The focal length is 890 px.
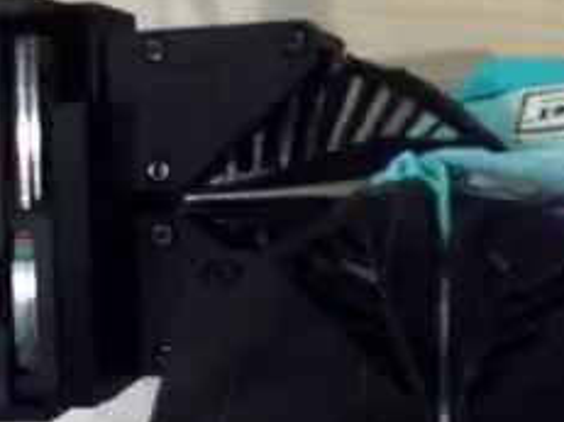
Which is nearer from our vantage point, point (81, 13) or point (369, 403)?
point (369, 403)

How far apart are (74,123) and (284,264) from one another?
0.086 metres

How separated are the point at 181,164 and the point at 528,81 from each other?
0.120 meters

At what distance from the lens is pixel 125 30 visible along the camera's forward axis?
225 millimetres

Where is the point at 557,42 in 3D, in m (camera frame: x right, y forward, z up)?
(0.093, 0.289, 0.057)

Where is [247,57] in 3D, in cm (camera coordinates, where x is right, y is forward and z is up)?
(-0.8, 21.8, 3.7)

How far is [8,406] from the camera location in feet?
0.731

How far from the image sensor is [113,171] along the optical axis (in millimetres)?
226

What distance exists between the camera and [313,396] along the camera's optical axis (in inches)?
4.88

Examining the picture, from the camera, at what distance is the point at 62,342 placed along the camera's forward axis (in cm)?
22.0

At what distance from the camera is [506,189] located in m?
0.210

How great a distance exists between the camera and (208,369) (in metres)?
0.132

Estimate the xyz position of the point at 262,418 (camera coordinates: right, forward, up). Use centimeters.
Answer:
(-0.2, 12.2, -2.7)

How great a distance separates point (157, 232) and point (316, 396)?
112mm

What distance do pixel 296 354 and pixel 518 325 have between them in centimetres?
3.3

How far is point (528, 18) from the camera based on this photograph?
0.295 m

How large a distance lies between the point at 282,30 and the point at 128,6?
7.65 inches

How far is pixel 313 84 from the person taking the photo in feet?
0.722
